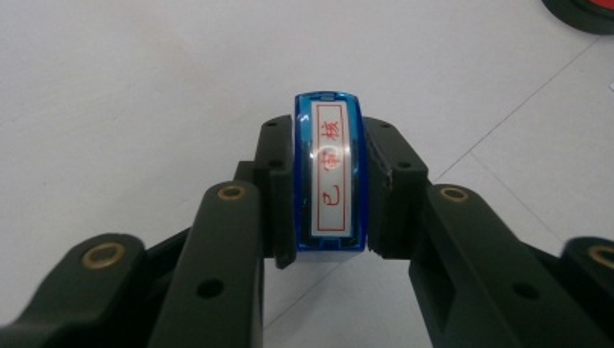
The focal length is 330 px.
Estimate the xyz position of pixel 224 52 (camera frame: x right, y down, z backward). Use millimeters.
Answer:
(-47, -69, -186)

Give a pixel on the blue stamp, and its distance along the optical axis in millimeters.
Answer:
(330, 177), 101 millimeters

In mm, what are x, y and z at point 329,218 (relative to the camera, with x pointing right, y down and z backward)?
(7, 14, -102)

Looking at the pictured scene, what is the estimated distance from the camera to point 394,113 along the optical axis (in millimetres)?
179

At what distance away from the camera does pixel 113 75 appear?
17.6 cm

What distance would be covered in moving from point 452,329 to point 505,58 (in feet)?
0.61

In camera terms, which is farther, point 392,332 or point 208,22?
point 208,22

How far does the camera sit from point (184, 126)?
0.553 feet

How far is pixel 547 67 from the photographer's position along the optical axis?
196 mm

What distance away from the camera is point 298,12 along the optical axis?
0.653ft

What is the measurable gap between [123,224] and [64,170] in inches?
1.64

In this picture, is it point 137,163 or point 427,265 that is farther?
point 137,163

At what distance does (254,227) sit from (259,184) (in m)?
0.02

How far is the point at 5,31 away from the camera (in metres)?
0.18

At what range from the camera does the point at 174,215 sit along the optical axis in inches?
6.01

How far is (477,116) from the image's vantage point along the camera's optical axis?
7.14 inches

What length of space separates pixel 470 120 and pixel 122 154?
0.598 ft

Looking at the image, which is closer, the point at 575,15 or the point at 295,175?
the point at 295,175
